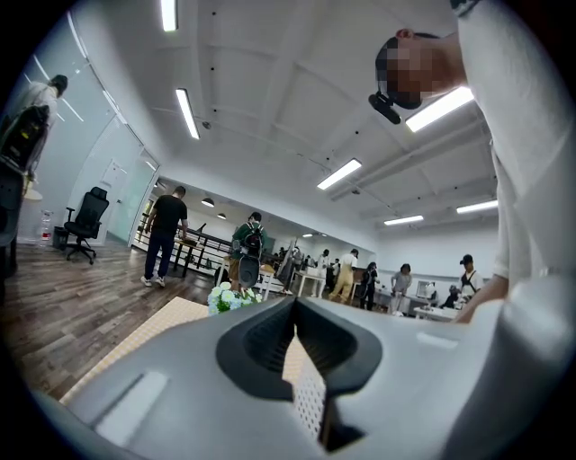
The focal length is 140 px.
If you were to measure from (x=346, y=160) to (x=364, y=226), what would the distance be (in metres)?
2.926

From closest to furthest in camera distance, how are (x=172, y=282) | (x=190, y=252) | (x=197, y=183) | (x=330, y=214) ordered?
(x=172, y=282) < (x=190, y=252) < (x=197, y=183) < (x=330, y=214)

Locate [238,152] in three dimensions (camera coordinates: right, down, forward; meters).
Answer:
(-1.553, -2.296, 3.572)

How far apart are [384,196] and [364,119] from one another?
2.351 m

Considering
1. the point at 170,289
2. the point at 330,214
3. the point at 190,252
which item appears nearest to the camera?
the point at 170,289

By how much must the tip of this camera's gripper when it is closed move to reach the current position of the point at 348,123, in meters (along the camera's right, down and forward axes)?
(1.072, -2.018, 1.911)

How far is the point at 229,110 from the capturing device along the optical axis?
226.0 cm

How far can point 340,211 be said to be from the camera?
177.50 inches

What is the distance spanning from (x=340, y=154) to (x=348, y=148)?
0.263 metres

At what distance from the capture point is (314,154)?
3037 mm

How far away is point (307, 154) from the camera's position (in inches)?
123.45

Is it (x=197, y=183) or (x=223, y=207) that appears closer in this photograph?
(x=197, y=183)

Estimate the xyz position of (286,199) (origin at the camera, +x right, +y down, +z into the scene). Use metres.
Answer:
(-0.109, -0.892, 3.921)

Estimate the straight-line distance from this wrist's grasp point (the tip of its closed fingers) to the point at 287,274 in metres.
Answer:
3.344

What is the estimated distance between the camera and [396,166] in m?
2.310

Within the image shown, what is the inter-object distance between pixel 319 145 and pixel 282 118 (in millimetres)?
1011

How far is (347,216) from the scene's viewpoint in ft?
15.050

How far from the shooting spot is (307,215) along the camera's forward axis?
13.352 ft

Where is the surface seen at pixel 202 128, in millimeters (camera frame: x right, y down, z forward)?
(-2247, -2614, 2648)

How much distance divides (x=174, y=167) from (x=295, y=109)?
3.461 metres

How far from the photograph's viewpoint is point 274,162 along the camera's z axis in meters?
3.695

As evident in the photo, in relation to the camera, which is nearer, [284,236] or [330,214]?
[330,214]

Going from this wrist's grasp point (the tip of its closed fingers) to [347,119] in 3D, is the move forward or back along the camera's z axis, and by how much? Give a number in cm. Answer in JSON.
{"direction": "forward", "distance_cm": 185.3}

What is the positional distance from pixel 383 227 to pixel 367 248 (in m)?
1.118

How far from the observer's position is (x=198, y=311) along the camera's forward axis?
468 mm

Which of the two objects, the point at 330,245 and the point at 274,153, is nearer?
the point at 274,153

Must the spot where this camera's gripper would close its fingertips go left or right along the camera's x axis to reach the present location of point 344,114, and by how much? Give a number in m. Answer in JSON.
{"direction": "right", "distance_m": 0.954}
